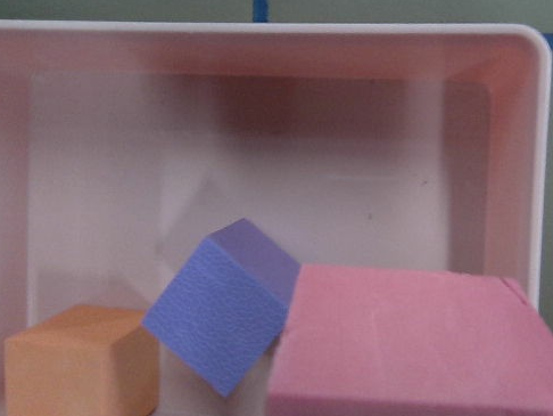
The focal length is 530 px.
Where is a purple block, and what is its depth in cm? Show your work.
Pixel: (221, 312)
Edges: (181, 358), (276, 244)
Size in the image = sqrt((276 - 181)^2 + (358 - 244)^2) = 148 px
True size: about 8.1 cm
Depth = focal length * true size / size in the image = 530 * 8.1 / 148 = 29.0 cm
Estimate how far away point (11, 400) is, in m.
0.293
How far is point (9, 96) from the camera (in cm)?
33.8
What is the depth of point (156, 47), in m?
0.264
